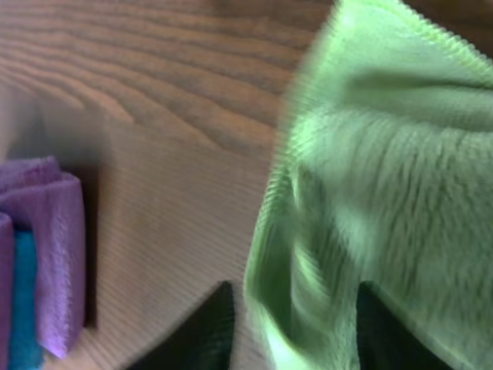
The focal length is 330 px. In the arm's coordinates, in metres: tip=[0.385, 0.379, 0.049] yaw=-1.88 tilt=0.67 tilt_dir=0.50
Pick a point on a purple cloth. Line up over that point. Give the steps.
Purple cloth: at (22, 188)
Going straight down, the gripper lands at: (329, 283)
Offset right in the picture ≈ -0.220 m
Offset up in the picture ≈ 0.032 m
Picture right, in the arm's axes = (cos(yaw), sin(yaw)) = (cos(-1.88), sin(-1.88)) = (-0.304, -0.953)
Picture up, in the arm's axes = (-sin(yaw), cos(yaw)) = (0.953, -0.304)
Move = offset right × picture right + offset up × picture up = -0.220 × (-0.304, -0.953) + 0.032 × (0.953, -0.304) = (0.097, 0.200) m
Target = tip + move = (0.385, 0.379) + (0.097, 0.200) = (0.482, 0.579) m
Length of the move = √(0.097² + 0.200²) = 0.222 m
Lined up before moving (within 0.02 m)? 0.222 ≥ 0.02, so no
